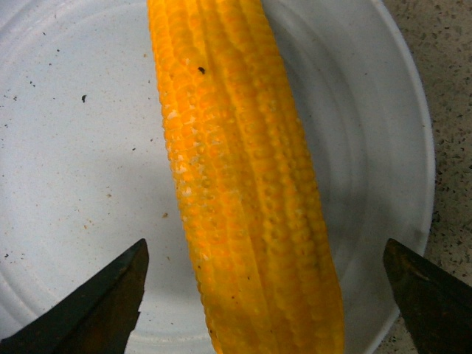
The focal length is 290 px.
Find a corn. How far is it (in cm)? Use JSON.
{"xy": [246, 189], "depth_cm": 8.3}
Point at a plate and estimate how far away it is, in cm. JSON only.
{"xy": [87, 188], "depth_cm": 13.6}
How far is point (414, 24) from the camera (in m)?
0.13
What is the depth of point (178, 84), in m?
0.09
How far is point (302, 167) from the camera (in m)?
0.09
